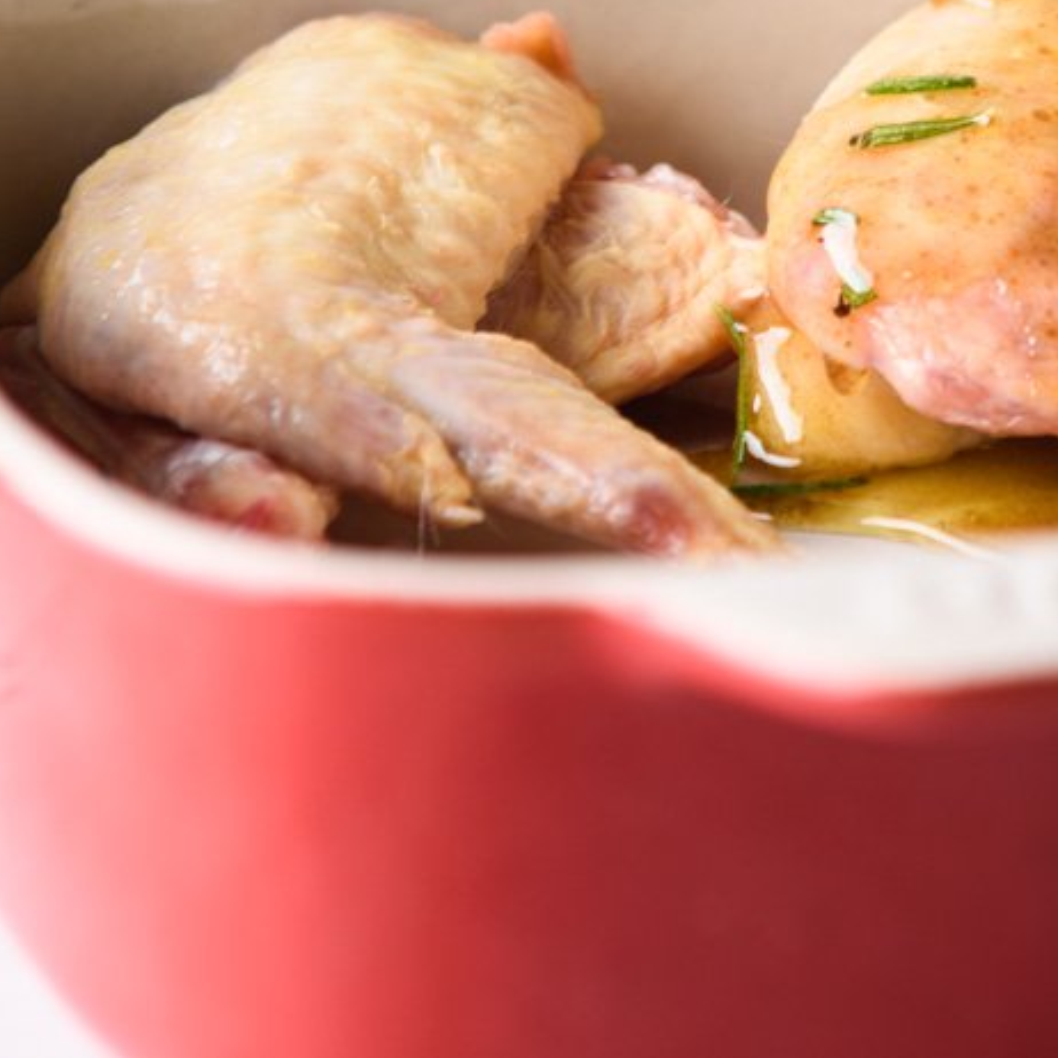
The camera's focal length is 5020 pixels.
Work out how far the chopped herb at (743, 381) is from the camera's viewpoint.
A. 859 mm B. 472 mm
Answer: B
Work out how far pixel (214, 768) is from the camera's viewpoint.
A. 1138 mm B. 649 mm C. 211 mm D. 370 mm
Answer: D
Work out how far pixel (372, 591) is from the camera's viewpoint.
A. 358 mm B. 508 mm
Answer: A
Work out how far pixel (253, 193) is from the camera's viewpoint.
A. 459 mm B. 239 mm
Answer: A
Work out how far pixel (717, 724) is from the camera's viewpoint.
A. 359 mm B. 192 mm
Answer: A
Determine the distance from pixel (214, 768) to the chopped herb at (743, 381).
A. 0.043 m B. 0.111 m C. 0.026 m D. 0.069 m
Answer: B
